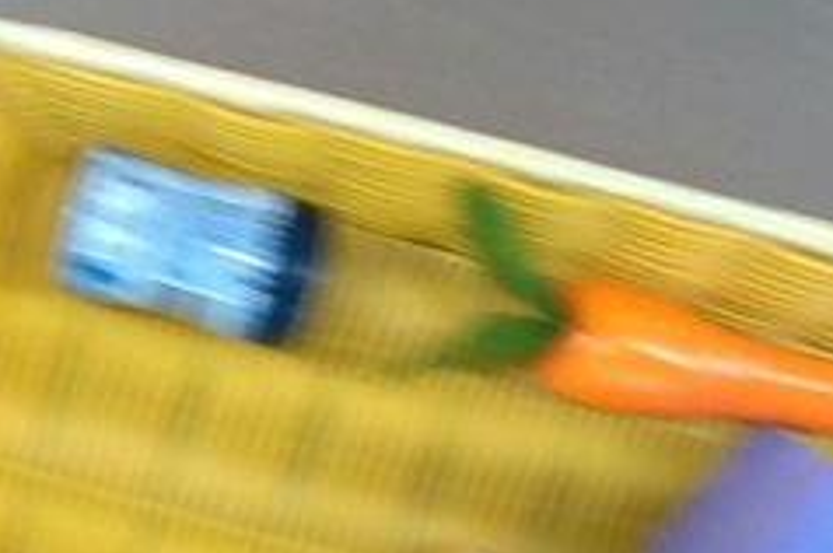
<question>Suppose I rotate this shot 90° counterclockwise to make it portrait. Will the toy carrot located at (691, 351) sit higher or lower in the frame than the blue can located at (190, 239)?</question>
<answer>Higher.</answer>
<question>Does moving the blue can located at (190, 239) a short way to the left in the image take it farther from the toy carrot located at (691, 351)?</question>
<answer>Yes.</answer>
